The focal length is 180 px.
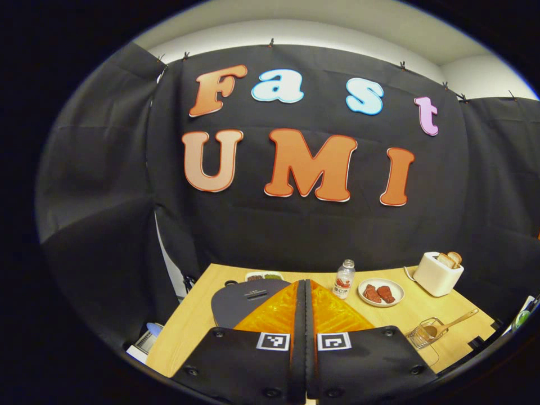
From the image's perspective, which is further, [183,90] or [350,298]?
[183,90]

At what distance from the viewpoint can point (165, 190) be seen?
83.7cm

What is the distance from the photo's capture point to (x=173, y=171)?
814 millimetres

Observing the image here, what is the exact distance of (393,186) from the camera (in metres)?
0.65

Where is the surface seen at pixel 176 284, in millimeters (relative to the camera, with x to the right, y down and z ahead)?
(-685, 631, 1018)

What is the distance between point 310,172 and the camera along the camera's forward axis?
684 mm

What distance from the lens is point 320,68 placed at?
575 millimetres

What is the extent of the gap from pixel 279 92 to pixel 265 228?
673 mm

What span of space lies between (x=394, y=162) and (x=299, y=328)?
802 mm

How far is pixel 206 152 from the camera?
0.73 meters

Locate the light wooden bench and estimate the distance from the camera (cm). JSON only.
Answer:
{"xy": [197, 314], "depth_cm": 46.0}

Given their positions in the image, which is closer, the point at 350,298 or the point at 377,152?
the point at 350,298

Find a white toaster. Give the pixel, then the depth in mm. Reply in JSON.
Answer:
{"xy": [437, 274], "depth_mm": 417}

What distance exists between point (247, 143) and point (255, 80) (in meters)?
0.35

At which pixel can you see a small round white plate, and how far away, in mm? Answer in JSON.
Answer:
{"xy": [381, 292], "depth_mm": 514}

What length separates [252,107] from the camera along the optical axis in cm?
65.7

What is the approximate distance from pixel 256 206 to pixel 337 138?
46.3 cm

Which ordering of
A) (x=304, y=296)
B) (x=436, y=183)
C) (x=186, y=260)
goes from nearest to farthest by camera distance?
(x=304, y=296), (x=436, y=183), (x=186, y=260)

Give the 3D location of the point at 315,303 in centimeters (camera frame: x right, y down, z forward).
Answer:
(2.8, 8.0, 10.4)

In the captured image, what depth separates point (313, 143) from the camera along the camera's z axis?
658 mm

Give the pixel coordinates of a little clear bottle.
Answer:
(343, 279)

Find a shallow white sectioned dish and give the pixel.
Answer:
[263,275]
